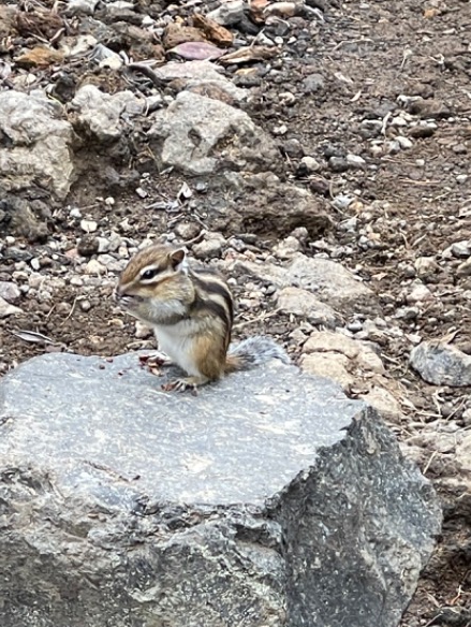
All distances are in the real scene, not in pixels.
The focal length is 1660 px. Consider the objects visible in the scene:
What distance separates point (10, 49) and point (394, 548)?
15.7 ft

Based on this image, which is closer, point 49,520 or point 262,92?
point 49,520

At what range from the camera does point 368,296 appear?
702cm

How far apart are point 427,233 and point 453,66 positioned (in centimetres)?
168

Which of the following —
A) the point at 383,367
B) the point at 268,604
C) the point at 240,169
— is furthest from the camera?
the point at 240,169

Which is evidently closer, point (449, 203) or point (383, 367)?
point (383, 367)

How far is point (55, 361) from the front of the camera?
468 centimetres

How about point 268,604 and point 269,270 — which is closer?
point 268,604

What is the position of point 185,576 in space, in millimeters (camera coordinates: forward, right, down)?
(3900, -119, 618)

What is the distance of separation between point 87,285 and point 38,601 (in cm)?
305

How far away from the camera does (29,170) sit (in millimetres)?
7393

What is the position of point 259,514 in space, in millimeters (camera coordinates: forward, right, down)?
(3938, 56, 477)

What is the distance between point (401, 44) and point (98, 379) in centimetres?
497

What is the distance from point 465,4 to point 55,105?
2830 mm

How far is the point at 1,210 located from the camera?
23.8 feet

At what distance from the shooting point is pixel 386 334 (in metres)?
6.79

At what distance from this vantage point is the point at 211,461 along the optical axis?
4168 millimetres

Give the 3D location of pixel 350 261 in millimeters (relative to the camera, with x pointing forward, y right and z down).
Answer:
(7342, 505, -229)

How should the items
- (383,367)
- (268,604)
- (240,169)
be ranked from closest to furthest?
(268,604)
(383,367)
(240,169)

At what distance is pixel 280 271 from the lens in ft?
23.1

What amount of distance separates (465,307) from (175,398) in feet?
8.68

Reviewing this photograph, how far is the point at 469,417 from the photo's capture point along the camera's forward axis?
6.13 metres

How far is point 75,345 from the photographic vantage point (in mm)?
6534
